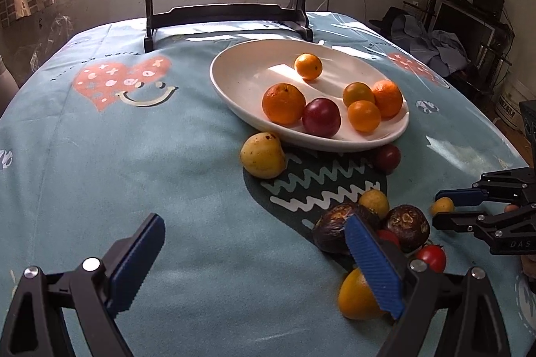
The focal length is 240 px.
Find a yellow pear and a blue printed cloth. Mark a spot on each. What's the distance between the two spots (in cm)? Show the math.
Yellow pear: at (263, 155), depth ~ 19.0 cm
Blue printed cloth: at (97, 154), depth ~ 19.9 cm
Difference across the image ~ 15.9 cm
Depth difference = 19.9 - 19.0 = 0.9 cm
Total distance = sqrt(difference across the image**2 + depth difference**2) = sqrt(15.9**2 + 0.9**2) = 15.9 cm
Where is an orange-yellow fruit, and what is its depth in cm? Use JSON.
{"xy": [356, 296], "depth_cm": 11.1}
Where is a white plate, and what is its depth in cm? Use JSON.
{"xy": [227, 80], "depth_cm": 29.0}
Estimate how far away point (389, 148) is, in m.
0.214
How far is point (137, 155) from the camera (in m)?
0.207
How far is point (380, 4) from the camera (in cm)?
114.4
